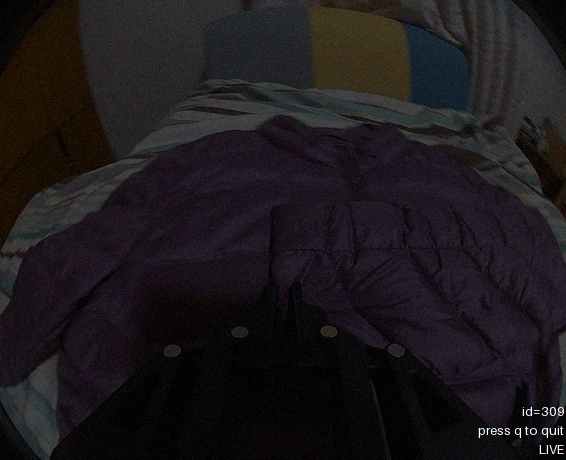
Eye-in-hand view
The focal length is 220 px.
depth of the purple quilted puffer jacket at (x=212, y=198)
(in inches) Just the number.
6.4

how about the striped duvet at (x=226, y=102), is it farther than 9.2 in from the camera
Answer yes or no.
yes

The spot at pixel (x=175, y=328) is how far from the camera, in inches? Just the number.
4.0

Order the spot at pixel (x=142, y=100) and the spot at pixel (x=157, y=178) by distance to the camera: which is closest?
spot at pixel (x=157, y=178)

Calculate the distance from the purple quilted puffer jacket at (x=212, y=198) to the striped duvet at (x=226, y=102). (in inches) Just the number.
19.1

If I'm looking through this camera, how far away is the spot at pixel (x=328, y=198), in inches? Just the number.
6.6

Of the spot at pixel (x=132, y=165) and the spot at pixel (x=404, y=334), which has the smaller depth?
spot at pixel (x=404, y=334)

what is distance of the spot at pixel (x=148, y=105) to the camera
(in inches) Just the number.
36.4

